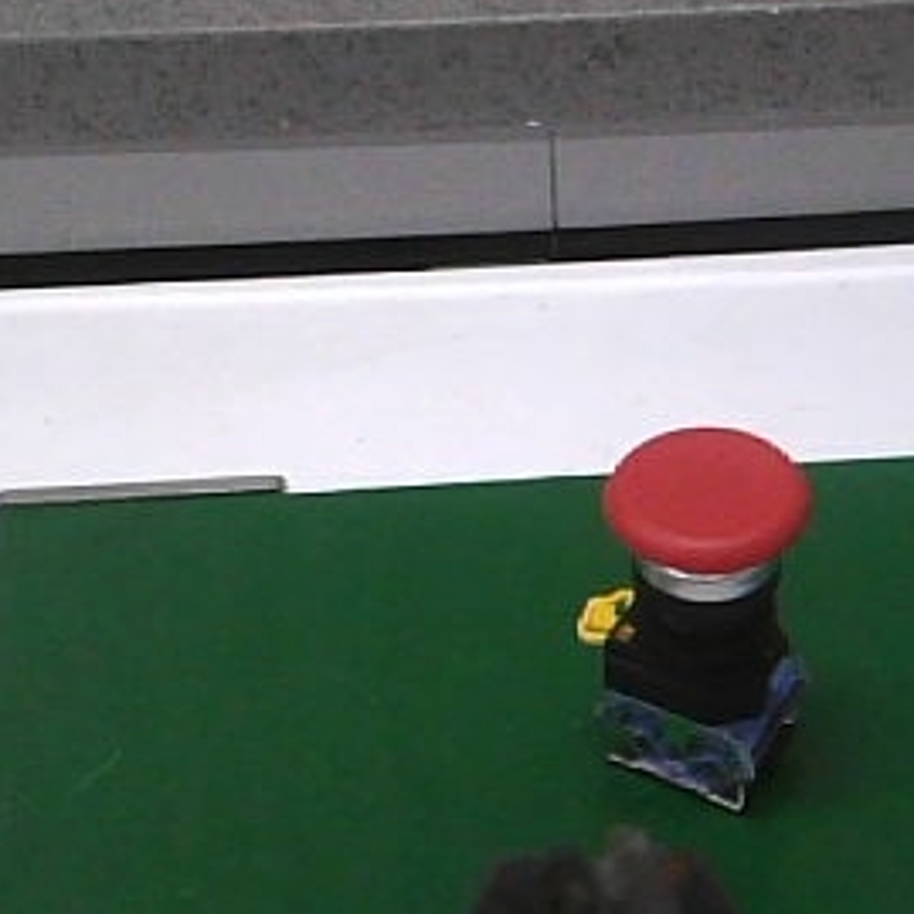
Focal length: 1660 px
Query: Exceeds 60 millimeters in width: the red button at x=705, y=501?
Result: No.
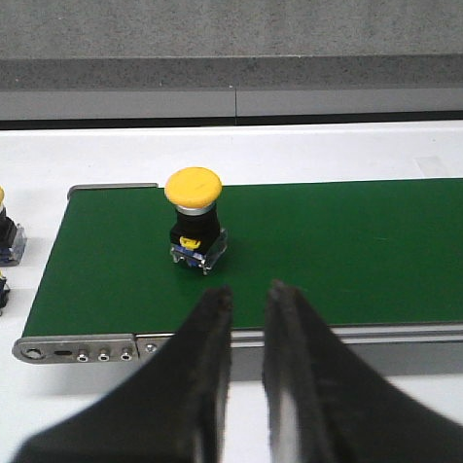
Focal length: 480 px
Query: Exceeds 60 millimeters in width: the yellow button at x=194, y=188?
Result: No.
